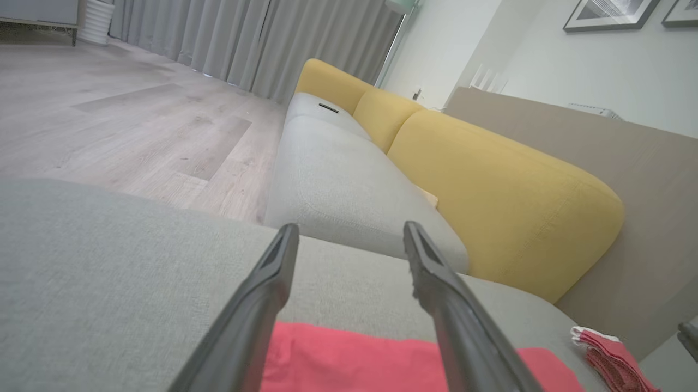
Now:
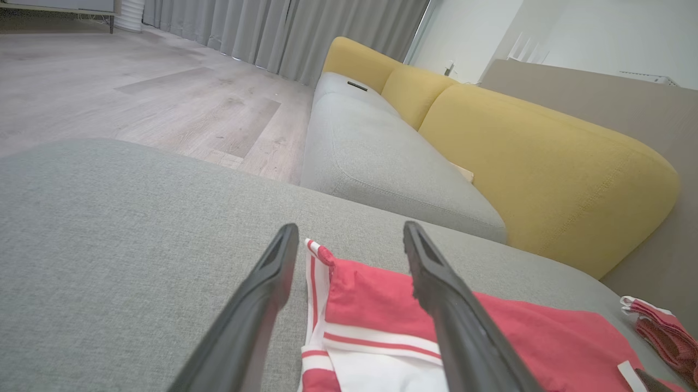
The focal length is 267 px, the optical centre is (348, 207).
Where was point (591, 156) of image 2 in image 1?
[542, 186]
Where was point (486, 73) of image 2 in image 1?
[450, 100]
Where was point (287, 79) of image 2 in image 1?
[260, 97]
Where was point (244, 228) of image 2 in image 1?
[184, 285]
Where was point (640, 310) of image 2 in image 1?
[588, 341]
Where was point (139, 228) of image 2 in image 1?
[63, 295]
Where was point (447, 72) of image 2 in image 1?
[415, 96]
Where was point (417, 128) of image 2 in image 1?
[386, 152]
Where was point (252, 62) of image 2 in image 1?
[224, 79]
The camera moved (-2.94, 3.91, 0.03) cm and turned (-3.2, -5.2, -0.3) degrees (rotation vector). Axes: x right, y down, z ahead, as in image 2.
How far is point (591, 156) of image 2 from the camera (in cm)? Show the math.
In image 1: (542, 186)
Lens distortion: too large to triangulate
Depth by eye ≈ 65.4 cm
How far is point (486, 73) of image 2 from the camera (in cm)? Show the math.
In image 1: (450, 100)
Lens distortion: small
Without the rotation = (450, 100) rotated by (3.2, 5.2, 0.3) degrees = (483, 78)
Disparity in y = 78 − 73 = 5 px, too small to triangulate
Depth by eye ≈ 169.1 cm
